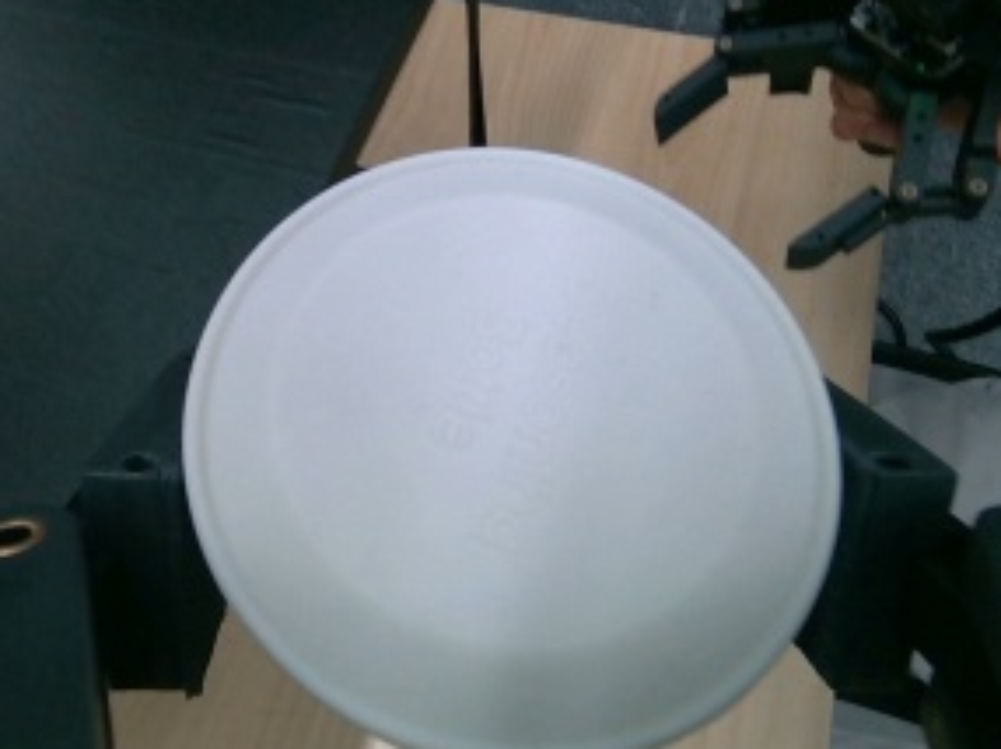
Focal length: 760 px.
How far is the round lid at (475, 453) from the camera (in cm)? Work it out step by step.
Real span ≈ 6.4 cm
Opposite edges: (183, 453), (838, 453)
Apparent span = 838 - 183 = 655 px
Distance from the camera = focal length * real span / apparent span = 760 * 6.4 / 655 = 7.4 cm
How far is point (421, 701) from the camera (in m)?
0.065
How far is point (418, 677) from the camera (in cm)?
6.6
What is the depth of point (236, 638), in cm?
42.5
